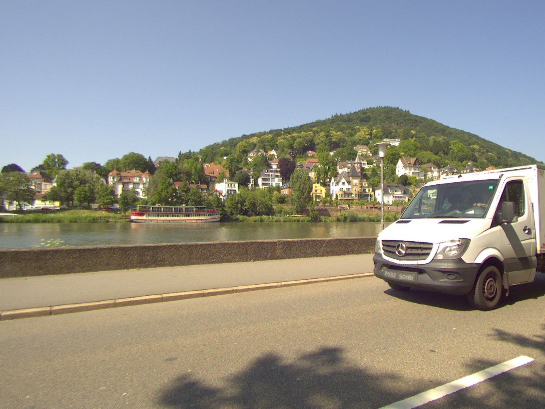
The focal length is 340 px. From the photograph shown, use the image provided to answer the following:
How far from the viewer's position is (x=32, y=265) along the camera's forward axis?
7700 millimetres

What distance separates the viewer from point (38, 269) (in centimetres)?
774

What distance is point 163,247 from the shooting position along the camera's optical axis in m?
8.97

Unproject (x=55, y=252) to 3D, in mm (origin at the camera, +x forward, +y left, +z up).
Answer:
(7890, 4946, -1053)

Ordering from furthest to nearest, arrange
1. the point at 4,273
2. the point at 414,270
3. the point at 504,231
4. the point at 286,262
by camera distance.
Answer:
1. the point at 286,262
2. the point at 4,273
3. the point at 414,270
4. the point at 504,231

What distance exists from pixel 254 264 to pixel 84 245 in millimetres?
4112

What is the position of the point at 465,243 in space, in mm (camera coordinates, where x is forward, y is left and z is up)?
(5548, -3284, -633)

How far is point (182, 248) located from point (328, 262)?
4.05 metres

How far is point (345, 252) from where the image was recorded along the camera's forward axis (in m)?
11.6

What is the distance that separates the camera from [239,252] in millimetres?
9925

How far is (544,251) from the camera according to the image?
20.3 ft

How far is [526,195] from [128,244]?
8.70m

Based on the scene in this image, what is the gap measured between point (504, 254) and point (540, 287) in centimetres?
205

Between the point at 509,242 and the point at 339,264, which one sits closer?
the point at 509,242

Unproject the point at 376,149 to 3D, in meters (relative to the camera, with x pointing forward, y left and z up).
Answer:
(12.42, -3.92, 2.00)

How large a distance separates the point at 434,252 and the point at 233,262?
17.1 ft

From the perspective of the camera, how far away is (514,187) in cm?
688

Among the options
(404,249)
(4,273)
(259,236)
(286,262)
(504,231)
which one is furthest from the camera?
(259,236)

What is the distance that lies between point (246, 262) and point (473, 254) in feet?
18.6

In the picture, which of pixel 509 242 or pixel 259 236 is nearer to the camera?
pixel 509 242

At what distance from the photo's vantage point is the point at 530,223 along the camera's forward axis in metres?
5.93

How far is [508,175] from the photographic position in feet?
20.7

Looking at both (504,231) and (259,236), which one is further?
(259,236)
